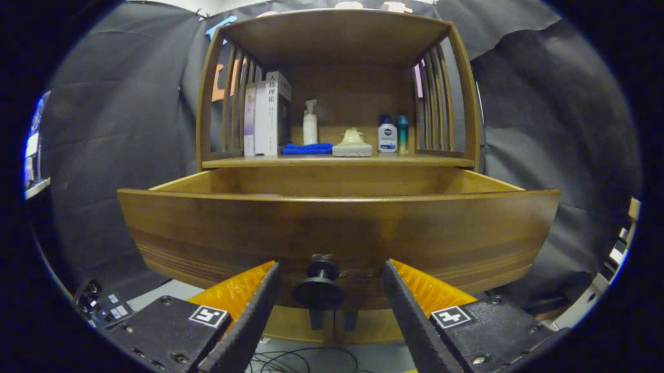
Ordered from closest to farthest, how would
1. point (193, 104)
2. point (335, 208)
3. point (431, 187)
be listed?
point (335, 208), point (431, 187), point (193, 104)

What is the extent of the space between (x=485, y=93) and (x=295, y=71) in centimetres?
94.9

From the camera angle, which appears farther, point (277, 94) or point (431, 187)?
point (277, 94)

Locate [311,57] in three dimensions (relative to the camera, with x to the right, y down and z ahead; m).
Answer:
(-0.067, -0.478, 0.562)

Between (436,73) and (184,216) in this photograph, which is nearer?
(184,216)

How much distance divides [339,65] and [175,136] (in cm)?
101.8

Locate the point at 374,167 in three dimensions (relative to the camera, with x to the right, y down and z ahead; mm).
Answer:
(74, -39, 368)

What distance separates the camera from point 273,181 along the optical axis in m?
0.388

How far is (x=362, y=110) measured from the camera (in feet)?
2.151

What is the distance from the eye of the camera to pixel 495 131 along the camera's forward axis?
0.757 m

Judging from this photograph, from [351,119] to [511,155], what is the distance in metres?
0.733

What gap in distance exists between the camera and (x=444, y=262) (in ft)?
0.482

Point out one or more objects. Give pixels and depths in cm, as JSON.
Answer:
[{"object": "folded blue cloth", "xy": [308, 149], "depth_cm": 54.4}, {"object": "slim teal bottle", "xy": [403, 133], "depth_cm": 64.5}, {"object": "slatted-sided shelf hood", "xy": [337, 35], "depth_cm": 41.2}]

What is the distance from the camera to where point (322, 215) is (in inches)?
5.50

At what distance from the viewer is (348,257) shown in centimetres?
14.7

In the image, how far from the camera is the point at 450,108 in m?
0.403

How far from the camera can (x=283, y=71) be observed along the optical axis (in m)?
0.632

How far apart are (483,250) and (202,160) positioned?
467 millimetres
